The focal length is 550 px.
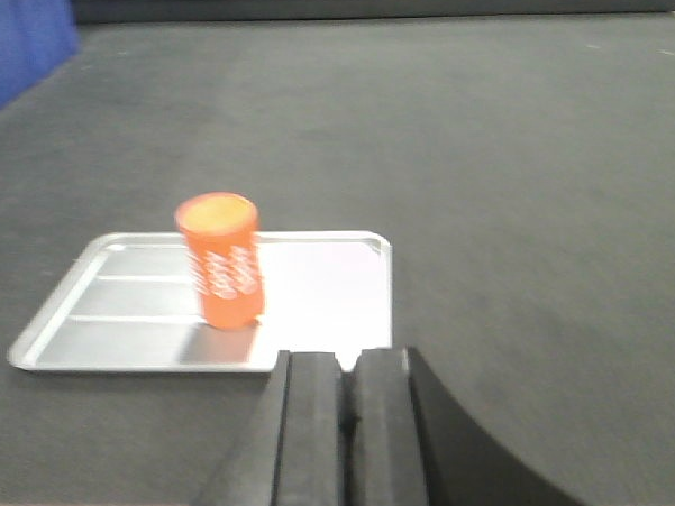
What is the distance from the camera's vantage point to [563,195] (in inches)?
19.59

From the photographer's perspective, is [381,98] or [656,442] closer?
[656,442]

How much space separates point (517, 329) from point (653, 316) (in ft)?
0.30

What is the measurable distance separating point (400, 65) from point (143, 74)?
0.36m

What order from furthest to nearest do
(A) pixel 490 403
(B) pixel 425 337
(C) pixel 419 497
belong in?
1. (B) pixel 425 337
2. (A) pixel 490 403
3. (C) pixel 419 497

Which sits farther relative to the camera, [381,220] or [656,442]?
[381,220]

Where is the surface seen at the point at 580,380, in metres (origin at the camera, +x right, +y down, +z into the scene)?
(0.145, 0.076, 0.336)

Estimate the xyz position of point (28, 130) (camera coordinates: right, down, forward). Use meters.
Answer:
(-0.359, -0.143, 0.652)

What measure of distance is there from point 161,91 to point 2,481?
1.810 ft

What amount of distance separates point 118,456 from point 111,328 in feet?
0.34

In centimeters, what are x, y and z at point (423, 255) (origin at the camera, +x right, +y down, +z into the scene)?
(6.8, 0.2, 43.9)

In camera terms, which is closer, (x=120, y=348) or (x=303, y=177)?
(x=120, y=348)

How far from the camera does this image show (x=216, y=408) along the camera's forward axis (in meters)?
0.33

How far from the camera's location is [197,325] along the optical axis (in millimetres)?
384

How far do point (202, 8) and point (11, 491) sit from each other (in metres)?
0.88

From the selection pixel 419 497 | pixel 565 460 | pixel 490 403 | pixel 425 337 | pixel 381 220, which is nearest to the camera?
pixel 419 497

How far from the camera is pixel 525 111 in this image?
25.13 inches

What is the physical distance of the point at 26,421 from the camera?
0.33 metres

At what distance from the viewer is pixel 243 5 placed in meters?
0.97

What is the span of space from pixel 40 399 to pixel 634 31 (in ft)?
2.97

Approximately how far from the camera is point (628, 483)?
0.29m

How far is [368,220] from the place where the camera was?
481 mm

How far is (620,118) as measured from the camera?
2.011ft
